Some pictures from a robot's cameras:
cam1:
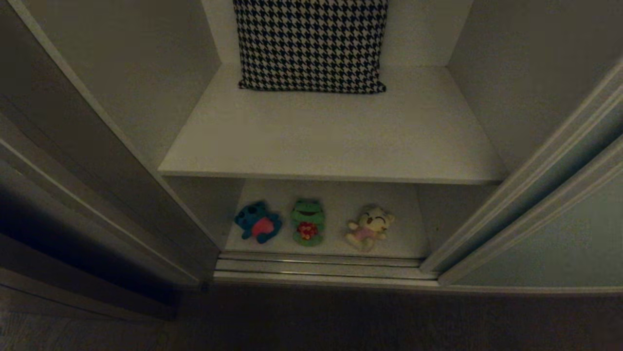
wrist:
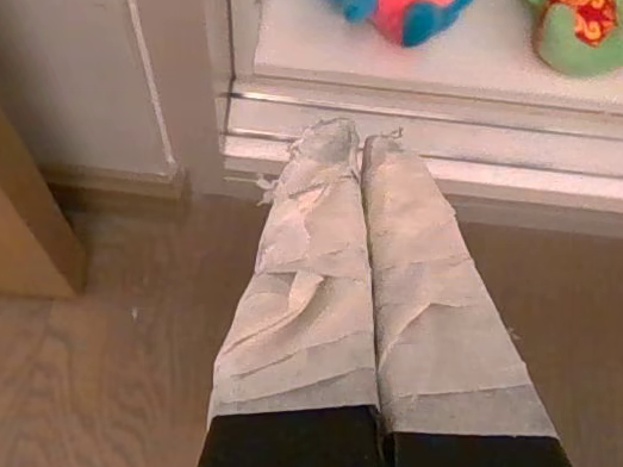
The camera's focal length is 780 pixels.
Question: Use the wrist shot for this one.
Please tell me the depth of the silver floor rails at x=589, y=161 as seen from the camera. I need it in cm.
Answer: Roughly 77.4 cm.

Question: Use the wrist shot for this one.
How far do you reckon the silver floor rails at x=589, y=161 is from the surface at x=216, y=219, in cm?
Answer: Roughly 37.9 cm.

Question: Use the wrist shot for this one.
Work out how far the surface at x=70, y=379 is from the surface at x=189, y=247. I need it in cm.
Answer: Roughly 17.1 cm.

